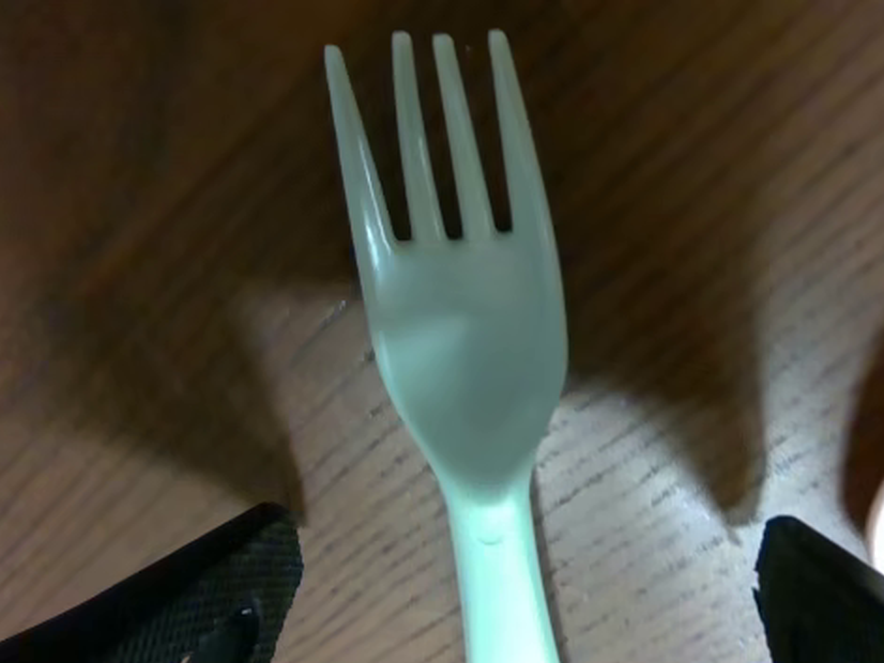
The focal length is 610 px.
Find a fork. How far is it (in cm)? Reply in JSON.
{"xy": [460, 297], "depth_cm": 7.8}
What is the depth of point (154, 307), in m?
0.08
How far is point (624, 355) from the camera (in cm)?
8.7
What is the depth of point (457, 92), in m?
0.07
